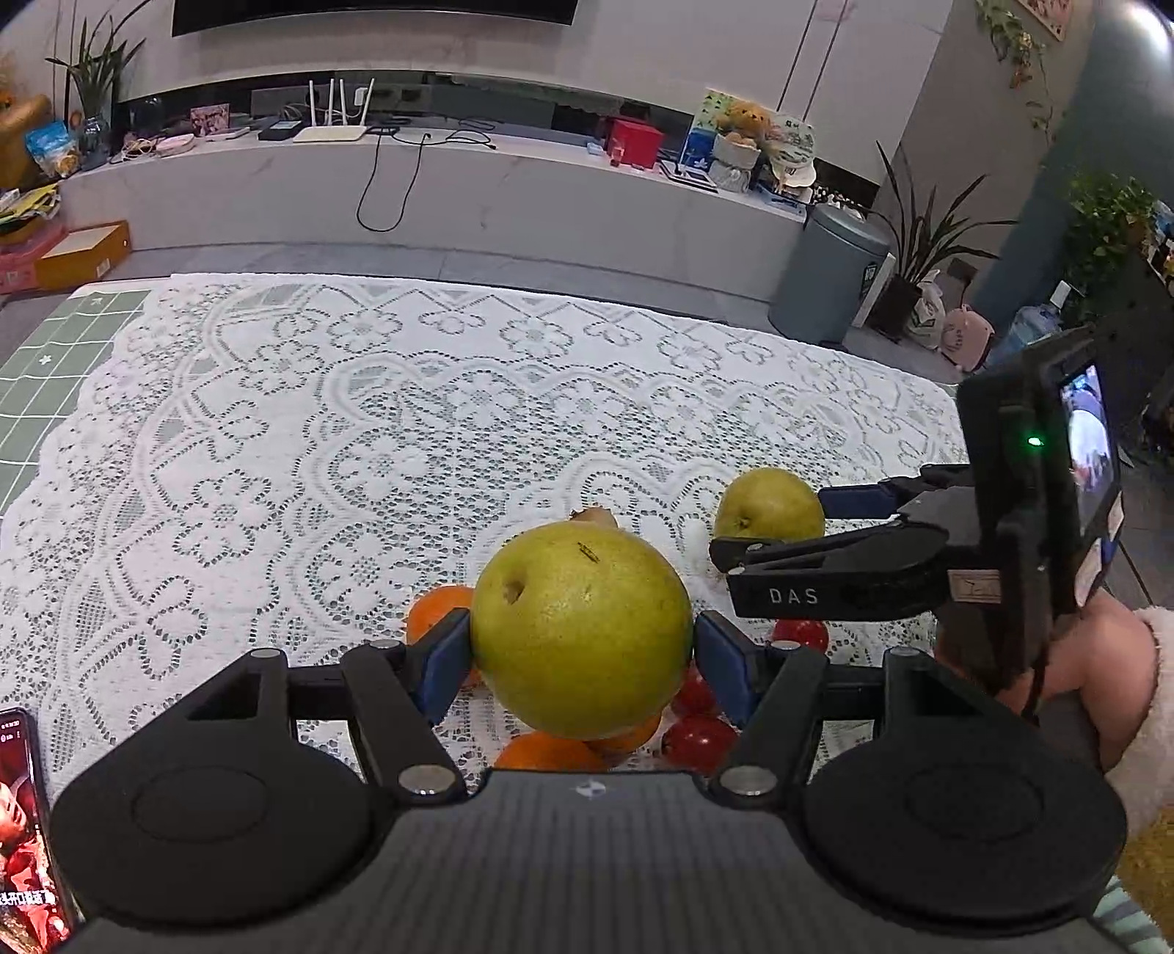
Q: Would the yellow fruit at (580, 614) make it through a 5 inches-wide passage?
A: yes
Q: Need to know the nearer one: the yellow fruit at (580, 614) or the red tomato at (695, 743).
A: the yellow fruit
